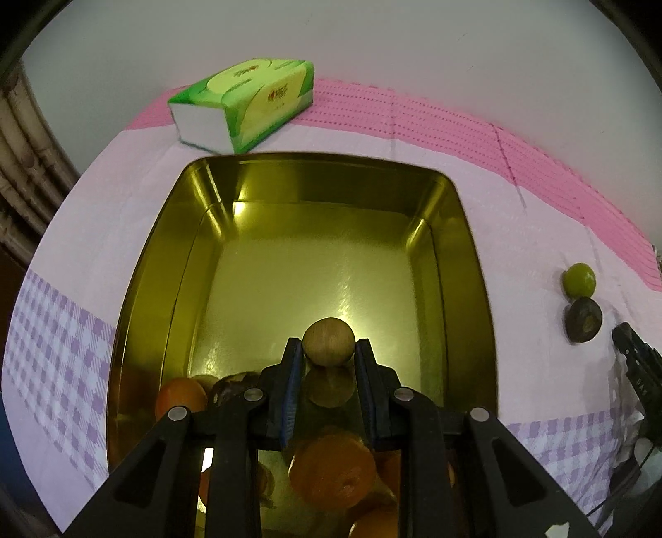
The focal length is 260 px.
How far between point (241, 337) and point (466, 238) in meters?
0.138

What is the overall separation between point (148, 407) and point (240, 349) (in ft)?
0.222

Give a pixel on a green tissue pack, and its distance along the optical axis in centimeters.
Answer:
(244, 103), 16.6 centimeters

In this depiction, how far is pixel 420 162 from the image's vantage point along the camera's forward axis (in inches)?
8.50

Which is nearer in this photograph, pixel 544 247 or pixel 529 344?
pixel 529 344

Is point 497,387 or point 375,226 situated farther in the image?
point 375,226

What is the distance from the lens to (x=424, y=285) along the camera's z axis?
15.9 centimetres

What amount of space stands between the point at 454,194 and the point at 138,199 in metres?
0.261

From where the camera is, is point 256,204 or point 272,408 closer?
point 272,408

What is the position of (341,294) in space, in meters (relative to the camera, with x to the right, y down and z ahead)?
(0.008, 0.008, 0.153)

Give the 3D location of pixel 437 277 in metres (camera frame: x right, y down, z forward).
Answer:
(0.072, -0.002, 0.161)

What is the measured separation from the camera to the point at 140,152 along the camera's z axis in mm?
217

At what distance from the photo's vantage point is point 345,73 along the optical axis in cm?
27.6

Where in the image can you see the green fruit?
(578, 280)

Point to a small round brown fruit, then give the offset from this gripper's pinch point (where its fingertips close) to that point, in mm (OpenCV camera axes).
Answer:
(329, 341), offset (0, -8, -22)

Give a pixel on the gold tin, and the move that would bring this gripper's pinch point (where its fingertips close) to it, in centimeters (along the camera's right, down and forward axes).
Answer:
[145,265], offset (-9.5, -4.3, -2.3)

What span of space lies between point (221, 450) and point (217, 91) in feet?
0.799

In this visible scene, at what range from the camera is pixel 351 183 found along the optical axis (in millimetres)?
160

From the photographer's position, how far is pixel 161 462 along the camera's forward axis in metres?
0.042

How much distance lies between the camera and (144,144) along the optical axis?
0.224m

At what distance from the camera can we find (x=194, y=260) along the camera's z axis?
15.5 cm
